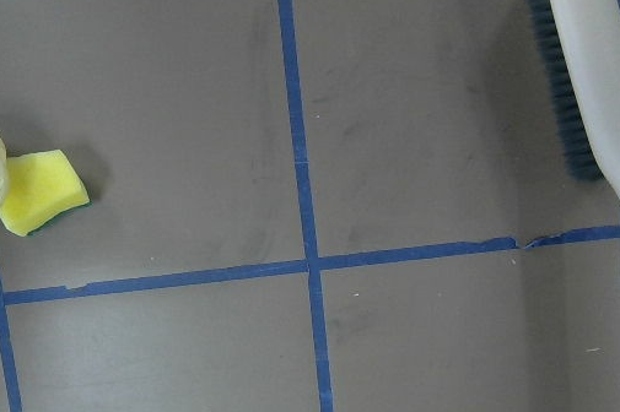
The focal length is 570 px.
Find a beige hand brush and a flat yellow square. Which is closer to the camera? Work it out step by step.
Beige hand brush: at (614, 117), depth ≈ 36.3 cm
Flat yellow square: at (41, 190), depth ≈ 40.5 cm
Compare the depths: 36.3 < 40.5
Closer to the camera: beige hand brush
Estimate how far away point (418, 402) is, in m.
0.446
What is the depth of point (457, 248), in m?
0.429
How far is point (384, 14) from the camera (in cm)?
40.7
